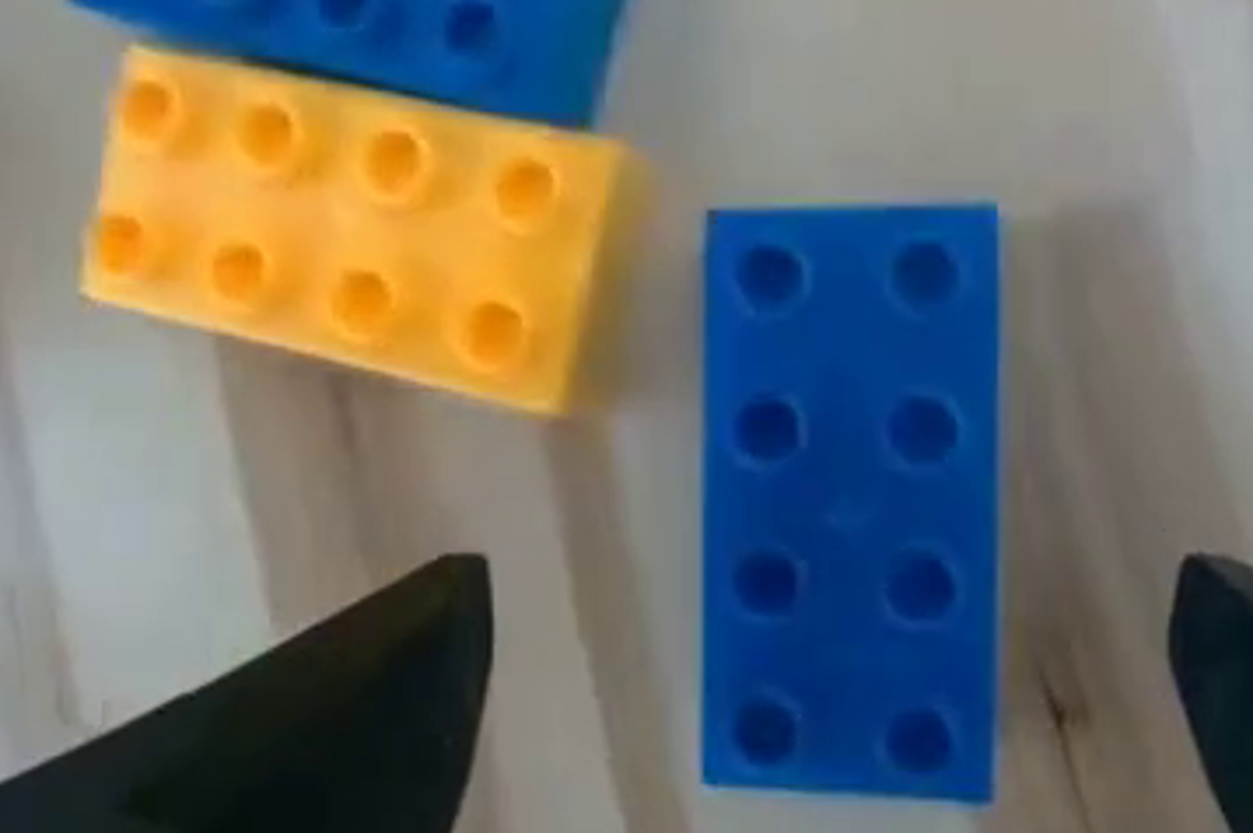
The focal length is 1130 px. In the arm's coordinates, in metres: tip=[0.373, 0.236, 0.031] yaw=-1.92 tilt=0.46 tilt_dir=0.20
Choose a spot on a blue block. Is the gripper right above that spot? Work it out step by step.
Blue block: at (848, 498)
Where the gripper would land: (849, 598)
Error right in the picture ≈ -0.001 m
Error up in the picture ≈ 0.010 m
Picture right, in the arm's axes = (cos(yaw), sin(yaw)) = (cos(-1.92), sin(-1.92)) = (-0.342, -0.940)
Picture up, in the arm's axes = (-sin(yaw), cos(yaw)) = (0.940, -0.342)
Move = error right · picture right + error up · picture up = -0.001 · (-0.342, -0.940) + 0.010 · (0.940, -0.342) = (0.010, -0.002) m
New position = tip + move = (0.373, 0.236) + (0.010, -0.002) = (0.383, 0.234) m
Distance to move = √(0.010² + (-0.002)²) = 0.010 m
Lined up (within 0.02 m)? 0.010 < 0.02, so yes
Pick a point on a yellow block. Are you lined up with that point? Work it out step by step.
Yellow block: at (355, 232)
Where the gripper would land: (849, 598)
Error right in the picture ≈ -0.055 m
Error up in the picture ≈ 0.039 m
Picture right, in the arm's axes = (cos(yaw), sin(yaw)) = (cos(-1.92), sin(-1.92)) = (-0.342, -0.940)
Picture up, in the arm's axes = (-sin(yaw), cos(yaw)) = (0.940, -0.342)
Move = error right · picture right + error up · picture up = -0.055 · (-0.342, -0.940) + 0.039 · (0.940, -0.342) = (0.055, 0.038) m
New position = tip + move = (0.373, 0.236) + (0.055, 0.038) = (0.428, 0.274) m
Distance to move = √(0.055² + 0.038²) = 0.067 m
Lined up (within 0.02 m)? 0.067 ≥ 0.02, so no
